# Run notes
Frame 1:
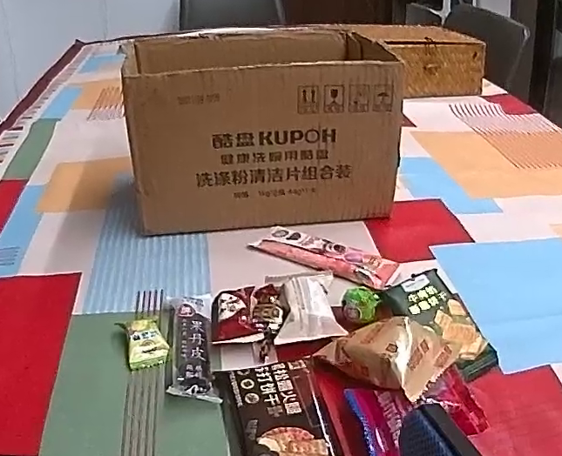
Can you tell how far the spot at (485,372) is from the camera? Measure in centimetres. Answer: 33.2 cm
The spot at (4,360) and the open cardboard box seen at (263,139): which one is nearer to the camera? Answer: the spot at (4,360)
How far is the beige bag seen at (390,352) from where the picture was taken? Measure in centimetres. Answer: 29.8 cm
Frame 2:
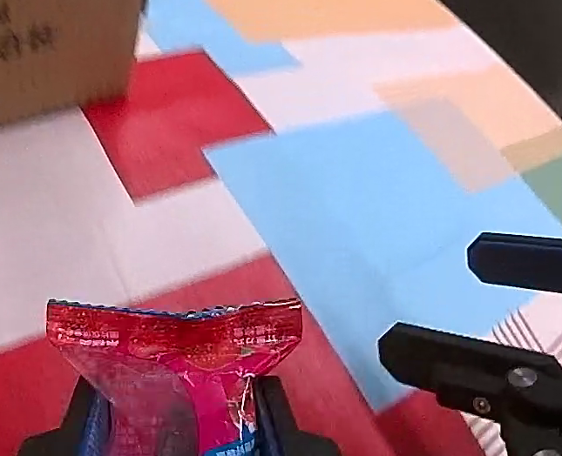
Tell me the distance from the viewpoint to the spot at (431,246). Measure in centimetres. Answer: 28.8 cm
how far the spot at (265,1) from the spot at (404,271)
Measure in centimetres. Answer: 25.0 cm
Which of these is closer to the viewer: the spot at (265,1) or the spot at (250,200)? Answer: the spot at (250,200)
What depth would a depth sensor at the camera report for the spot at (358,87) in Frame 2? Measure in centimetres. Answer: 36.0 cm
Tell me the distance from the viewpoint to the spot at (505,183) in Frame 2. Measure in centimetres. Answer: 35.3 cm
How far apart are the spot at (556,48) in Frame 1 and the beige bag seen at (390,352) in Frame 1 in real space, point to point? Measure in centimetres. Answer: 213.2 cm
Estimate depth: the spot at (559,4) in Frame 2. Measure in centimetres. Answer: 52.7 cm
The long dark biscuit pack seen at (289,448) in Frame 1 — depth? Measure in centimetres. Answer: 26.6 cm
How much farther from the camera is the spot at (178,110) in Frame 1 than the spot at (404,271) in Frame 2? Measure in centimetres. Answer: 14.0 cm
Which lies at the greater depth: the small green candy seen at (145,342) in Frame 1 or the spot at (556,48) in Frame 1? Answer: the spot at (556,48) in Frame 1
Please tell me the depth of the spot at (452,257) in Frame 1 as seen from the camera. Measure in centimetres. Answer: 44.8 cm
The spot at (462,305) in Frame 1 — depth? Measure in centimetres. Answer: 39.4 cm
